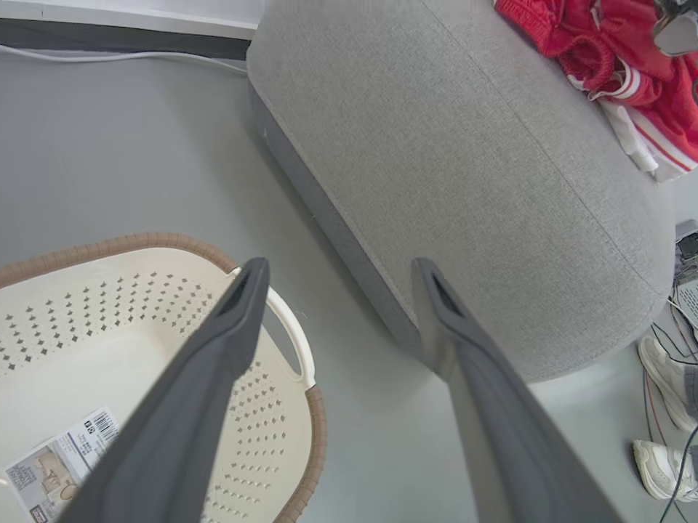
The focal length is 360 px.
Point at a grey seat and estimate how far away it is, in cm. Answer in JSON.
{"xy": [455, 162], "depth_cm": 31.1}
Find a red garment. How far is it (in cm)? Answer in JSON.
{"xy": [591, 33], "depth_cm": 31.2}
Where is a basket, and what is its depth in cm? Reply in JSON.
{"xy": [38, 343], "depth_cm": 26.0}
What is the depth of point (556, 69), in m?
0.33
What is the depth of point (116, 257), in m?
0.24
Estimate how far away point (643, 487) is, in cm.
63.0
